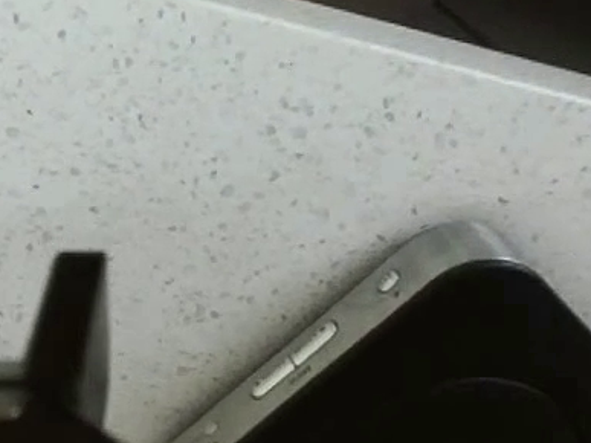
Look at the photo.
In this picture, how far from the camera is the small button at (388, 280) (centimetres)? Just the number.
40.7
Camera-to-spot at pixel (477, 66) range (centimetres)? Just the number.
40.2
camera to the spot at pixel (231, 161) distance pls
(in centimetres) Just the number.
38.9
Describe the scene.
A device with a metallic rim, a dark top and light buttons along its side sits on a pale speckled surface. A dark gripper part shows at the lower left, and the area beyond the surface's edge at the top right is dark.
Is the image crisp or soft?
Somewhat soft and grainy
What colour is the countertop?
White with grey speckles
